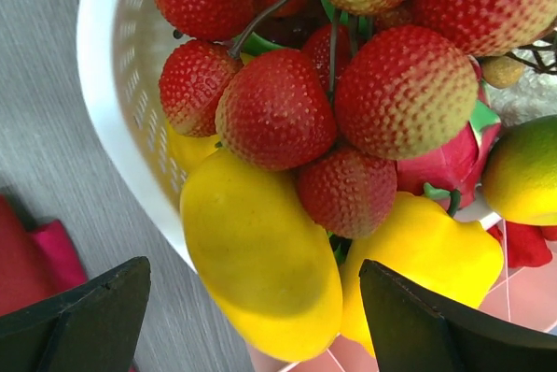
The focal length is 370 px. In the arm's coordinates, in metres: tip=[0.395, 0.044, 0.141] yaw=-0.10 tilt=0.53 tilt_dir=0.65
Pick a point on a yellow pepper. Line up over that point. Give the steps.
Yellow pepper: at (452, 257)
Going straight down, the gripper lands at: (253, 268)
Error right in the picture ≈ 0.099 m
Error up in the picture ≈ -0.012 m (measured in the arm's xy plane; from this camera angle, the point appears above the landing spot)
Picture right, in the arm's axes = (cos(yaw), sin(yaw)) = (cos(-0.10), sin(-0.10)) = (0.995, -0.100)
Picture up, in the arm's axes = (-sin(yaw), cos(yaw)) = (0.100, 0.995)
Move = error right × picture right + error up × picture up = 0.099 × (0.995, -0.100) + (-0.012) × (0.100, 0.995) = (0.097, -0.022) m
Goal = tip + move = (0.395, 0.044) + (0.097, -0.022) = (0.492, 0.022) m
Distance to move = √(0.097² + (-0.022)²) = 0.099 m
Lined up before moving (within 0.02 m)? 0.099 ≥ 0.02, so no
